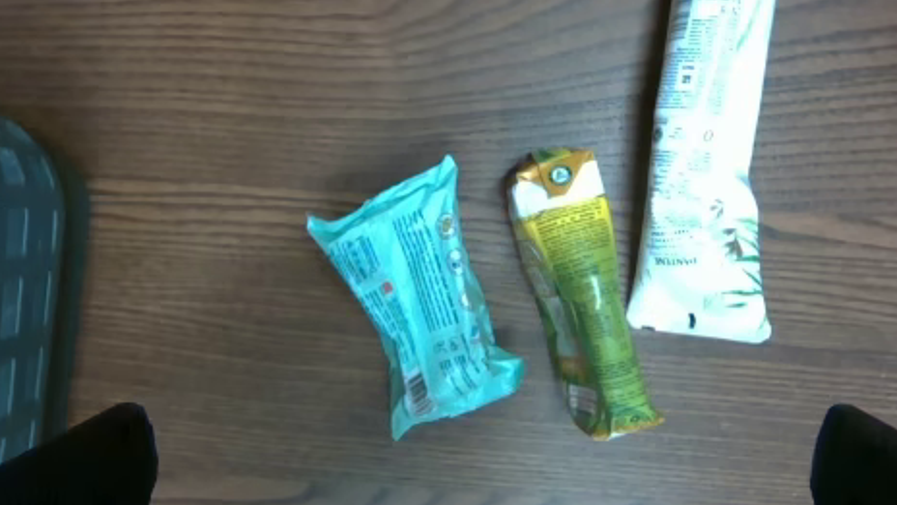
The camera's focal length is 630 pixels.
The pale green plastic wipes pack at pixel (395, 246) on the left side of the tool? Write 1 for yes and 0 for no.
1

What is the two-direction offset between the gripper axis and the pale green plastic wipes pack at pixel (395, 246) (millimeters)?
left by 39 and down by 79

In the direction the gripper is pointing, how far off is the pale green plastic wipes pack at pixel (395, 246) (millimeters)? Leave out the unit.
207

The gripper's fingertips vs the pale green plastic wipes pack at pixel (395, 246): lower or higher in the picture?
lower

